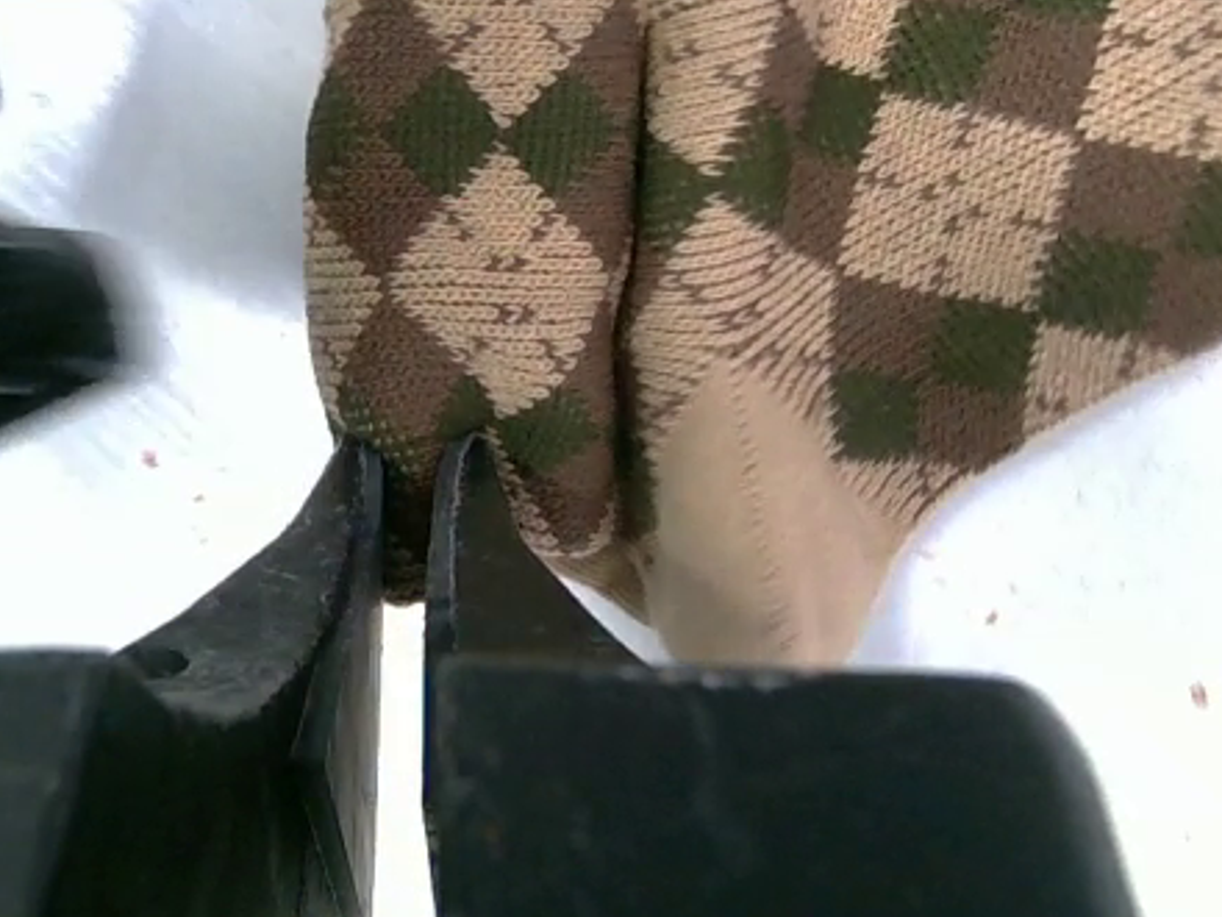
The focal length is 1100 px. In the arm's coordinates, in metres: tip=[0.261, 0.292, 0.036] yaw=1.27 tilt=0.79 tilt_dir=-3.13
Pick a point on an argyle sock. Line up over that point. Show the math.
Argyle sock: pixel (981, 123)
Where the gripper would land: (476, 419)
Gap right in the picture ≈ 0.071 m
Gap up in the picture ≈ 0.045 m
Picture right, in the arm's axes = (cos(yaw), sin(yaw)) = (cos(1.27), sin(1.27)) = (0.296, 0.955)
Picture up, in the arm's axes = (-sin(yaw), cos(yaw)) = (-0.955, 0.296)
Move = gap right * picture right + gap up * picture up = 0.071 * (0.296, 0.955) + 0.045 * (-0.955, 0.296) = (-0.022, 0.081) m
New position = tip + move = (0.261, 0.292) + (-0.022, 0.081) = (0.239, 0.373) m
Length of the move = sqrt((-0.022)^2 + 0.081^2) = 0.084 m
Already lined up (within 0.02 m)? 0.084 >= 0.02, so no
